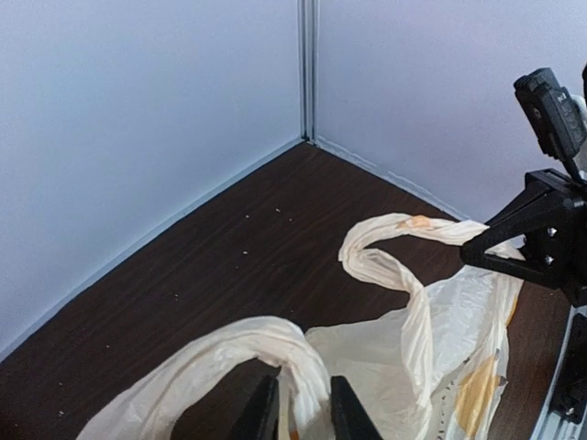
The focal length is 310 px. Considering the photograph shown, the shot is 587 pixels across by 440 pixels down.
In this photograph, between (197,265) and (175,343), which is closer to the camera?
(175,343)

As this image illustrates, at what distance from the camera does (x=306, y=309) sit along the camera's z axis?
17.54 inches

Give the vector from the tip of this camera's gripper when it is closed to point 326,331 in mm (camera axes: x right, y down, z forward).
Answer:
(34, 87, 315)

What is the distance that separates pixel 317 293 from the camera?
0.462 meters

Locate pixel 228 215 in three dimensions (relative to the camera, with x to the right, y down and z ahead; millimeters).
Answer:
(-138, -26, 578)

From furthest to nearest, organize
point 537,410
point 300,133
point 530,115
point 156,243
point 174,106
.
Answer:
point 300,133 → point 156,243 → point 174,106 → point 537,410 → point 530,115

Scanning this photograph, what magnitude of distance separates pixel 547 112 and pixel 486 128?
1.337 feet

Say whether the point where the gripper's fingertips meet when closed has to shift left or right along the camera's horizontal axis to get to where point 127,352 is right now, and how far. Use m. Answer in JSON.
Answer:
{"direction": "left", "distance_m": 0.263}

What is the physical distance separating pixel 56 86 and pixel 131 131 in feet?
0.503

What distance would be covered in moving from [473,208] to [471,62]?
0.295 meters

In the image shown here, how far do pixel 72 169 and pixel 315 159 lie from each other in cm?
50.1

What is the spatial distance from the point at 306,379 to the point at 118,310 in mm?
476

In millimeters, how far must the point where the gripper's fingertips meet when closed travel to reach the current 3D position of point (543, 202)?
181

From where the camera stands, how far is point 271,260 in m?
0.506

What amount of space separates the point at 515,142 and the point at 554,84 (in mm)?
405

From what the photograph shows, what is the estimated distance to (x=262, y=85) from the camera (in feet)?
1.981

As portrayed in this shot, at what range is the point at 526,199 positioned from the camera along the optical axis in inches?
6.72

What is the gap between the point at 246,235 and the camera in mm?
544

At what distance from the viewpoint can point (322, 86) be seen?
67.9 centimetres

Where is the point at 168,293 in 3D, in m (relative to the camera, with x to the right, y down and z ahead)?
(-0.216, 0.104, 0.464)

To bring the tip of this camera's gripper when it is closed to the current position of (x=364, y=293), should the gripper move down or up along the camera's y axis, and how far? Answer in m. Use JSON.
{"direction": "down", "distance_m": 0.045}

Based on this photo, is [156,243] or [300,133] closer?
[156,243]

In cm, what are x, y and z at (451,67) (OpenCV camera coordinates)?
(26.4, -28.5, 44.8)

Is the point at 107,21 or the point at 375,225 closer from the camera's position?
the point at 375,225

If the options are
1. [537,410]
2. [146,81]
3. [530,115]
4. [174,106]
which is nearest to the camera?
[530,115]

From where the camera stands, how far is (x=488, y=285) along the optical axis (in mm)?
183

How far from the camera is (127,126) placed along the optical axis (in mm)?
430
